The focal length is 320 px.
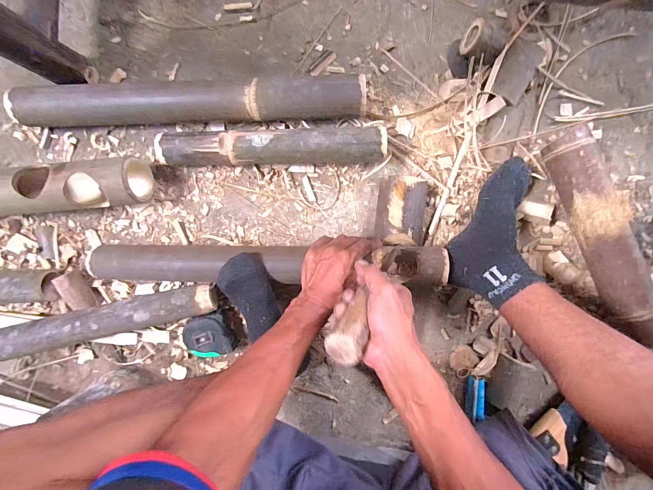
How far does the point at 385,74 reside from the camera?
55.7cm

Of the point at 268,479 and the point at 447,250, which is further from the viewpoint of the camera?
the point at 447,250

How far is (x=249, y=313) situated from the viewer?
49.9 centimetres

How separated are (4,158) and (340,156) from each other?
605 millimetres

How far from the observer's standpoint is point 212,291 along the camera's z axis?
0.56 metres

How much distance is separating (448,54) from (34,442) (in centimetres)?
71.5

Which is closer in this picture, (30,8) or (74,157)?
(30,8)

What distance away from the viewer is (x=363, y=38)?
0.56 meters

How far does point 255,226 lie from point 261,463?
0.36m

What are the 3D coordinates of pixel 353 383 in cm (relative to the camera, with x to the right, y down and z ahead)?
(4.9, 25.1, 58.8)

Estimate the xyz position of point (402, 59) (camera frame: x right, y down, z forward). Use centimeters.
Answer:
(13.0, -31.7, 55.4)

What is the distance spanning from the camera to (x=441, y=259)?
47.7 cm

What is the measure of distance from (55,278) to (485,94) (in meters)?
0.79

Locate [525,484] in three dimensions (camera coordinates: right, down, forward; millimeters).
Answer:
(227, 272, 367)

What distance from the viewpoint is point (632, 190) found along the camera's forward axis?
0.55m

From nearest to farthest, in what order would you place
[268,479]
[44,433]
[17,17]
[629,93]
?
[44,433] → [268,479] → [17,17] → [629,93]

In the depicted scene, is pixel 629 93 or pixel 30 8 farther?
pixel 629 93

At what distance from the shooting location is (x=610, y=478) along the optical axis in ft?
1.88

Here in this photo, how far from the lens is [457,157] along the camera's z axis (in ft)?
1.82

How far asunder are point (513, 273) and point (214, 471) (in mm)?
425

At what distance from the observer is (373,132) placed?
504mm

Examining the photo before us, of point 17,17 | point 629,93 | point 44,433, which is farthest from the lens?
point 629,93

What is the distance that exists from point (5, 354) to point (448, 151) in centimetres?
80.0
